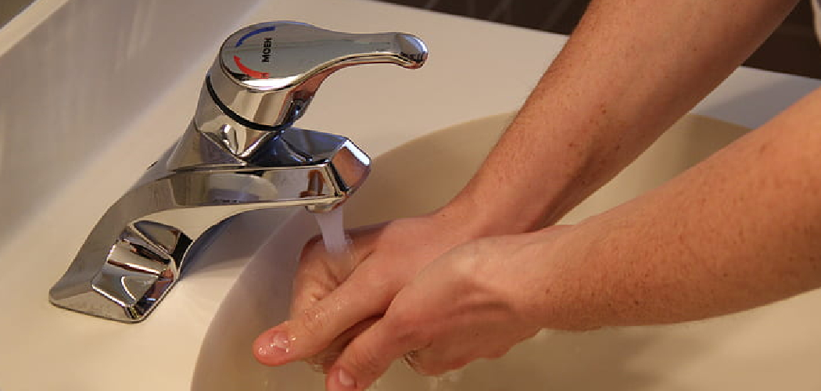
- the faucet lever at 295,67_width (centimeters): 4.8
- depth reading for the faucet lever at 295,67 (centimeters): 64.2
